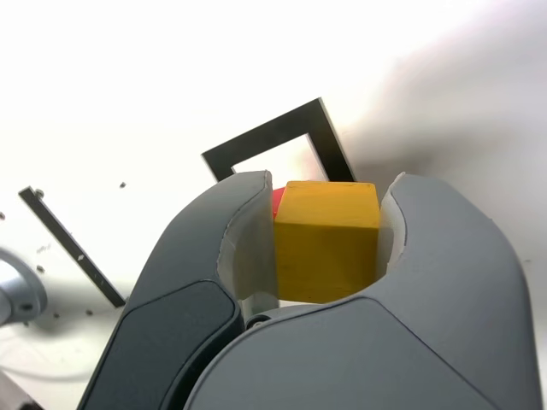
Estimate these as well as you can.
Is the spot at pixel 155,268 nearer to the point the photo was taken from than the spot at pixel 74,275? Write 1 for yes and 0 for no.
1
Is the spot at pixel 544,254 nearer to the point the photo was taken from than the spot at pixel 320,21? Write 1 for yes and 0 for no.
0
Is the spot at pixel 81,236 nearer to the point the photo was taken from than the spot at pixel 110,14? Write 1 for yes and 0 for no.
0
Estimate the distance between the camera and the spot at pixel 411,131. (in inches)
8.4 inches
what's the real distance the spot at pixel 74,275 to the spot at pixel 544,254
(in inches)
16.4 inches
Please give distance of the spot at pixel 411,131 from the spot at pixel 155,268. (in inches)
7.4 inches
